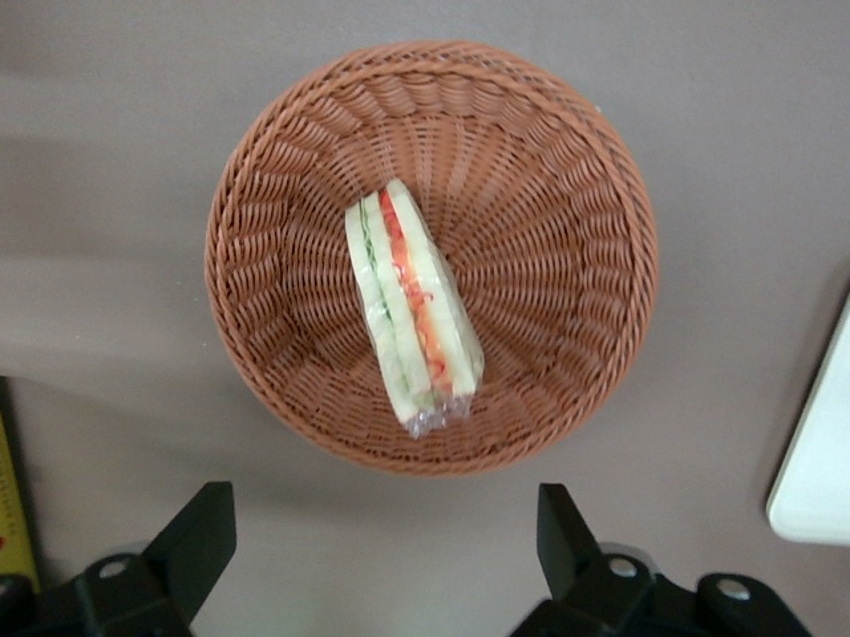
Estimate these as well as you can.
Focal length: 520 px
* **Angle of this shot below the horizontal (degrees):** 69
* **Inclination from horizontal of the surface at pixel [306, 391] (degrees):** 59
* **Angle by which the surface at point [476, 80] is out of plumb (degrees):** 24
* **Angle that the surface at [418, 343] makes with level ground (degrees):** 45
